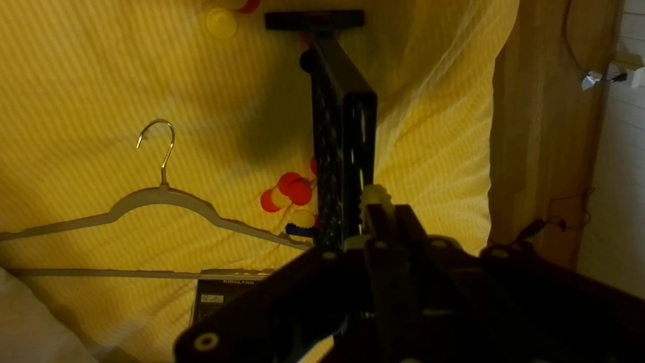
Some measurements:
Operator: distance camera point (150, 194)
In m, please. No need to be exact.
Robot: 0.43 meters
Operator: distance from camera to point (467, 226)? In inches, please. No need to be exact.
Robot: 22 inches
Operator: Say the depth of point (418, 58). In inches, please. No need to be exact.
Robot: 15 inches
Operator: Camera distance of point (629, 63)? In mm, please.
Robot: 1359 millimeters
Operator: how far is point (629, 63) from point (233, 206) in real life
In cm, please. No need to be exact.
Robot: 159 centimeters
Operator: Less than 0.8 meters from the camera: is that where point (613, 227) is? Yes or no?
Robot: No
